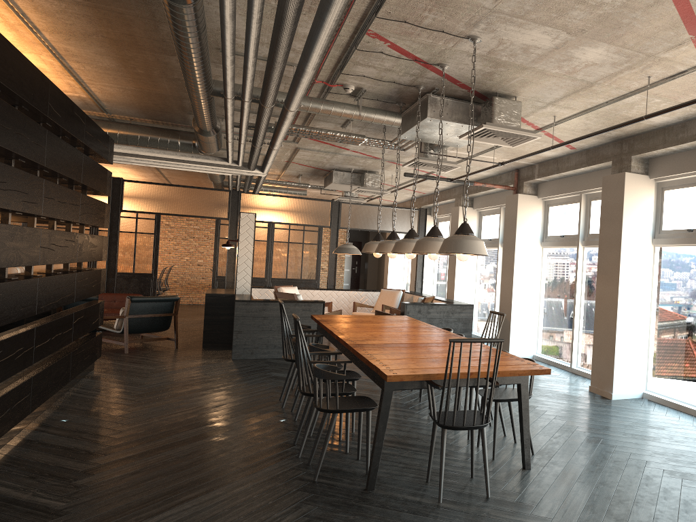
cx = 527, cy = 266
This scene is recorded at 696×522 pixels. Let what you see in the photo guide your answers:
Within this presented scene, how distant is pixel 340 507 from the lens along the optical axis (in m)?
3.37

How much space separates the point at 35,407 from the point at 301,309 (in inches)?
148

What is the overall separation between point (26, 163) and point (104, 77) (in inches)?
63.3

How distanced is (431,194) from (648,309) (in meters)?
7.77

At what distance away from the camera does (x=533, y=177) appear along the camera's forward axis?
887 centimetres

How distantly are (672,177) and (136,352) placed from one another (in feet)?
25.0

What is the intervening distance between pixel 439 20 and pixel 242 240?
6.52 metres

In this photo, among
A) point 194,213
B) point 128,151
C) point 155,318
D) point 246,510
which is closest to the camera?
point 246,510

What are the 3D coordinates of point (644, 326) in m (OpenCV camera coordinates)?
(1.42, 0.72, 6.81)

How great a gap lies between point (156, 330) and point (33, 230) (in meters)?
4.59

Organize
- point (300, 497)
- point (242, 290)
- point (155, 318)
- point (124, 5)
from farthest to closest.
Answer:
point (242, 290) → point (155, 318) → point (124, 5) → point (300, 497)

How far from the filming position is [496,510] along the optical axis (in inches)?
136

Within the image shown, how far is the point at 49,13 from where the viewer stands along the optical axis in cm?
401

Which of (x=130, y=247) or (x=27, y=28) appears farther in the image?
(x=130, y=247)

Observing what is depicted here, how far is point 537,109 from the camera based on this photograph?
576cm

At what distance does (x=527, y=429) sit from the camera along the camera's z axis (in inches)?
163

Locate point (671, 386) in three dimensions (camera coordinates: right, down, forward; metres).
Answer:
(1.67, 1.38, 6.53)

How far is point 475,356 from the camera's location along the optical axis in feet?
14.1

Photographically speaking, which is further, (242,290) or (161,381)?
(242,290)

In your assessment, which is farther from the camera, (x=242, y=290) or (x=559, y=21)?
(x=242, y=290)

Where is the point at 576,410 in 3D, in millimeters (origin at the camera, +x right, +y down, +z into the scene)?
(524, 1529, 6025)

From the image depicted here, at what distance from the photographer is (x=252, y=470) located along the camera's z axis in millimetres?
3862

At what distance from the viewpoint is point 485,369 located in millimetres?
3799
